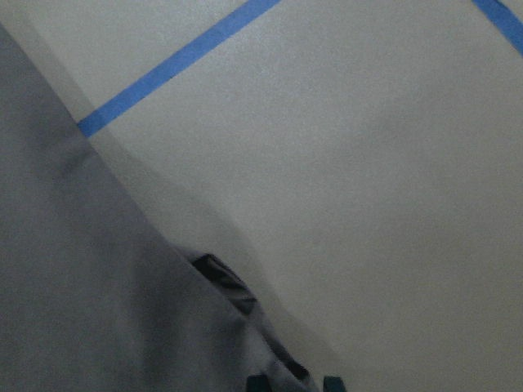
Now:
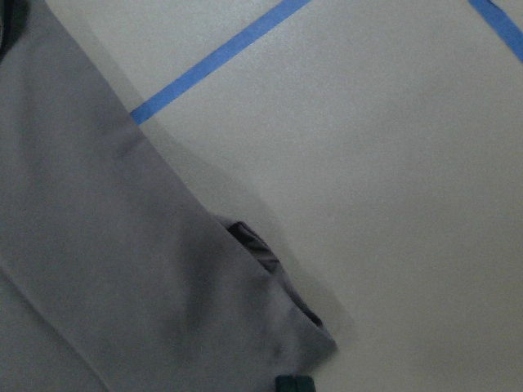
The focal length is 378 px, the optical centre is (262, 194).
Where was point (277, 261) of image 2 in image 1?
[254, 300]
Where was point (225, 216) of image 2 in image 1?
[191, 246]
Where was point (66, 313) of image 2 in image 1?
out of view
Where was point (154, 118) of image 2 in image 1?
[107, 128]
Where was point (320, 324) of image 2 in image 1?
[306, 376]
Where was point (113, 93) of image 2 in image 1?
[57, 99]
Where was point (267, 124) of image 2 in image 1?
[241, 136]
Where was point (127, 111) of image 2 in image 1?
[74, 121]
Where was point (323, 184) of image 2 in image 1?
[307, 207]
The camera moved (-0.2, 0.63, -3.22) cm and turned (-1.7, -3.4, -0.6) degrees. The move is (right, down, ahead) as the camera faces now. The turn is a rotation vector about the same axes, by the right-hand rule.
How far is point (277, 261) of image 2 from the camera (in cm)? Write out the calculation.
Match in image 1: (254, 300)
Lens distortion: small
With the camera's turn undone = (254, 300) rotated by (1.7, 3.4, 0.6) degrees = (275, 288)
Disparity in y = 288 - 261 = 27 px
Pixels from centre = 288 - 194 = 94 px
Depth = (focal length × move down - pixels from centre × move ahead) / disparity = (378 × 0.63 - 94 × (-3.22)) / 27 = (238.14 - (-302.68)) / 27 = 540.82 / 27 = 20.0 cm
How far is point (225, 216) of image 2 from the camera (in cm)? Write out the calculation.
Match in image 1: (191, 246)
Lens distortion: small
With the camera's turn undone = (191, 246) rotated by (1.7, 3.4, 0.6) degrees = (214, 234)
Disparity in y = 234 - 216 = 18 px
Pixels from centre = 234 - 194 = 40 px
Depth = (focal length × move down - pixels from centre × move ahead) / disparity = (378 × 0.63 - 40 × (-3.22)) / 18 = (238.14 - (-128.8)) / 18 = 366.94 / 18 = 20.4 cm
